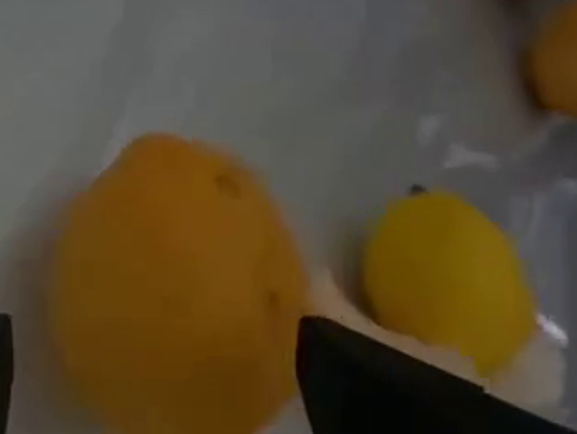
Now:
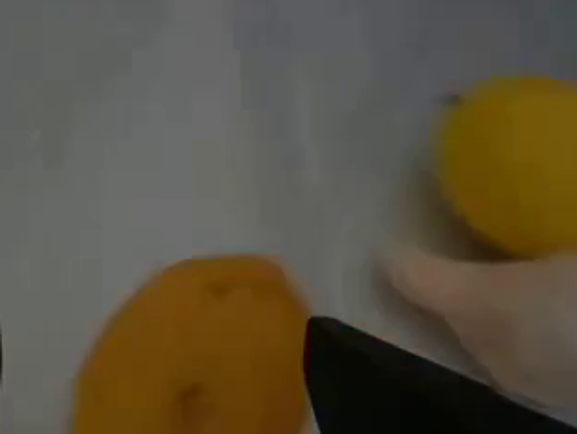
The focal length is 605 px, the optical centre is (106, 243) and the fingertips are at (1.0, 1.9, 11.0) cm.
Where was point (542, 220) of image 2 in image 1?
[434, 316]
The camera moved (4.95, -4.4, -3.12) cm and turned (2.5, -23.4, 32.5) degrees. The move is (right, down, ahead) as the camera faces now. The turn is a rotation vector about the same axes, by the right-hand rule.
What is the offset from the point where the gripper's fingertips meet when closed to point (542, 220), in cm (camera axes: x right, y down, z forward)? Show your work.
Same point in image 1: (434, 316)
Lens distortion: small
Corrected for the turn = (434, 316) rotated by (-2.5, 23.4, -32.5) degrees = (850, 22)
Disparity in x = 850 - 542 = 308 px
Pixels from centre = 850 - 106 = 744 px
Depth = (focal length * move right - pixels from centre * move ahead) / disparity = (605 * 4.95 - 744 * (-3.12)) / 308 = (2994.75 - (-2321.28)) / 308 = 5316.03 / 308 = 17.3 cm
Right of the camera: about 12.7 cm
Down from the camera: about -0.6 cm
From the fingertips = (right, down, depth) - fingertips = (12.7, -0.6, 17.3) - (1.0, 1.9, 11.0) = (11.7, -2.5, 6.3) cm
Between the fingers? no
